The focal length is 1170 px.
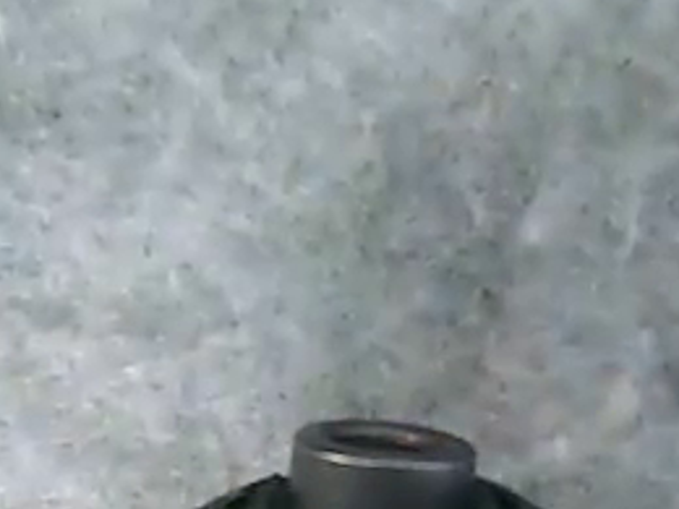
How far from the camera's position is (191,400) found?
0.143 metres

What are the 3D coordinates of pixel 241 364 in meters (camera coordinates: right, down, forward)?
(-0.012, 0.013, 0.141)

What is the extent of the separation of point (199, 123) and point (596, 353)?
53 millimetres

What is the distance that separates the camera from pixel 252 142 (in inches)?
5.44

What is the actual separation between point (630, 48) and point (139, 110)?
5.6 cm

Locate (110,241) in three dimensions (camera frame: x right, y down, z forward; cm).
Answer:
(-2.7, -0.1, 14.1)

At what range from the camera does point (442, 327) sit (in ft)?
0.453

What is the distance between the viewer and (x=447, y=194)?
0.447ft

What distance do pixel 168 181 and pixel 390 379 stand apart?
1.37 inches

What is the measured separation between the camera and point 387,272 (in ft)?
0.454

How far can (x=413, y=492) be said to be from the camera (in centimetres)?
11.4

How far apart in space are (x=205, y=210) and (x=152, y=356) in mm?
19

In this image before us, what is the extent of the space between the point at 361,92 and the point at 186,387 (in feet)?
0.134

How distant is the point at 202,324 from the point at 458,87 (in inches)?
1.62

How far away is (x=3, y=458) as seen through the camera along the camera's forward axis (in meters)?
0.146

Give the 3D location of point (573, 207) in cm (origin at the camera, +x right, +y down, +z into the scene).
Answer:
(2.7, -0.6, 13.5)

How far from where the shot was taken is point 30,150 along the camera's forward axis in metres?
0.141

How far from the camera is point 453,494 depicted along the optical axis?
116mm
